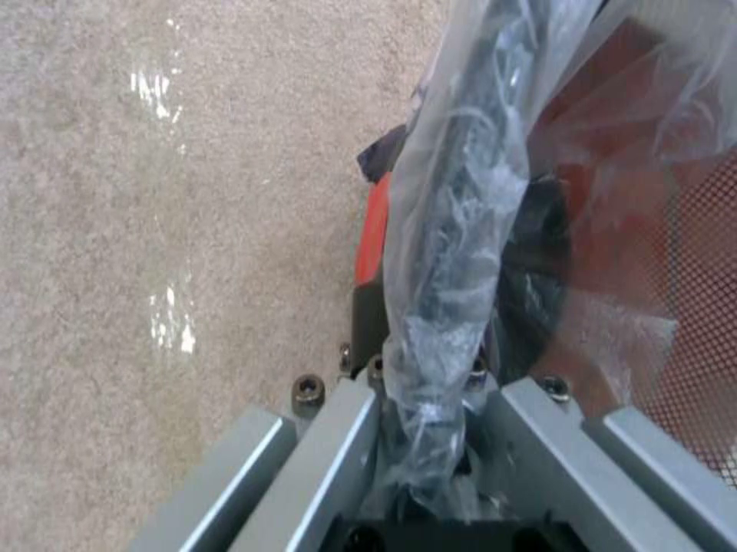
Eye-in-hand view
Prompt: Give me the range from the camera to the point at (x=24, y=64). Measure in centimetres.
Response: 31.6 centimetres.

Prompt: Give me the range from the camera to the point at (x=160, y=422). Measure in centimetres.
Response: 33.2 centimetres.

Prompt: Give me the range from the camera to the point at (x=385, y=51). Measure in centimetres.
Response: 32.7 centimetres.

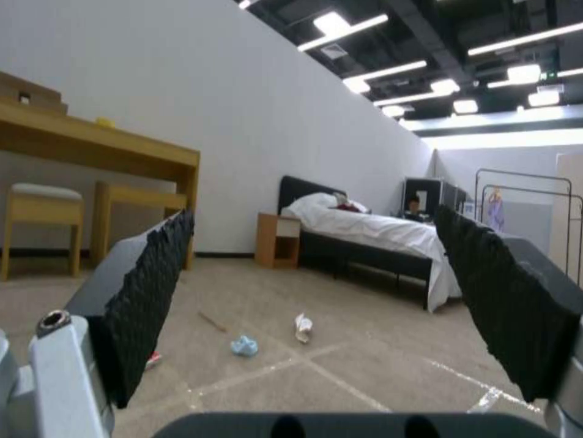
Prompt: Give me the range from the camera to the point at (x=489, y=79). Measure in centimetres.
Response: 654.6 centimetres.

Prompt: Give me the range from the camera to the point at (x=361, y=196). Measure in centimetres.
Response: 501.0 centimetres.

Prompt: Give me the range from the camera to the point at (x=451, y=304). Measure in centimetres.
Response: 276.1 centimetres.

